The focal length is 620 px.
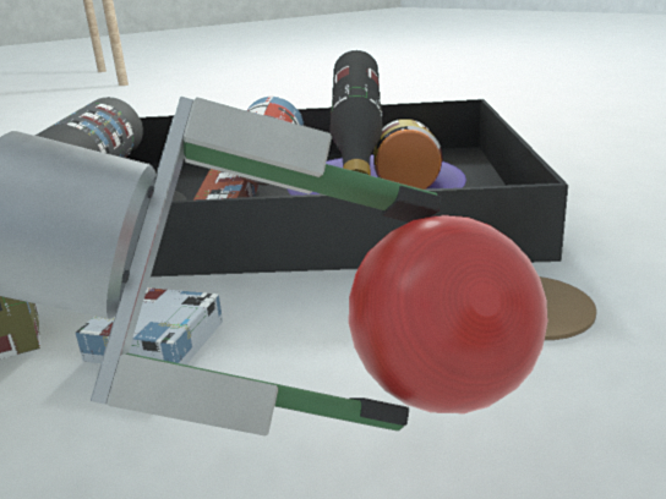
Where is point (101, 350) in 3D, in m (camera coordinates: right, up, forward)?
(-0.171, -0.074, 0.457)

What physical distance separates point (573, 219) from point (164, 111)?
971 millimetres

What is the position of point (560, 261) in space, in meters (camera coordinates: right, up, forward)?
(0.211, -0.010, 0.571)

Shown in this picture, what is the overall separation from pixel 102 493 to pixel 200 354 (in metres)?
0.137

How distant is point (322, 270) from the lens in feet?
1.917

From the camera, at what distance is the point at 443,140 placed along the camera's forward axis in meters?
0.927

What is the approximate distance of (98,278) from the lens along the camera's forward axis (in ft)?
0.720

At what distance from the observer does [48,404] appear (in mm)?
423

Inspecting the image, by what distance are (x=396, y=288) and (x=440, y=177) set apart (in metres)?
0.554

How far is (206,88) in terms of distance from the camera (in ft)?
5.265

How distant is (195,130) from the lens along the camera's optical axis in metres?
0.250

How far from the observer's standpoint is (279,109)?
2.260ft

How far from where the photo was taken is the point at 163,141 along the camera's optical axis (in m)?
0.944

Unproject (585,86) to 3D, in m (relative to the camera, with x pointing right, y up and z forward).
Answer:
(0.547, 0.354, 1.325)

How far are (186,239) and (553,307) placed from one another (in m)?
0.329

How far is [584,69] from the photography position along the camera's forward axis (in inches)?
60.07

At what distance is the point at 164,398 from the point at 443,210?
1.241ft

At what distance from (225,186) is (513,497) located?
0.442m
